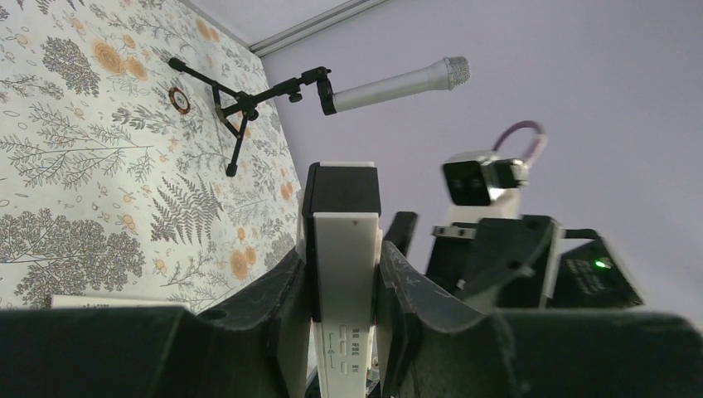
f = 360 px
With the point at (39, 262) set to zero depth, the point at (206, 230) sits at 21.3 centimeters.
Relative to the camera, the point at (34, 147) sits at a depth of 30.5 centimeters.
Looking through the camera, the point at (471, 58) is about 82.8 centimeters away.
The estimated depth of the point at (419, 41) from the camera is 85.2 centimeters.
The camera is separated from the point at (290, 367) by 7.6 centimeters.
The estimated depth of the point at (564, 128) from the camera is 79.0 centimeters.
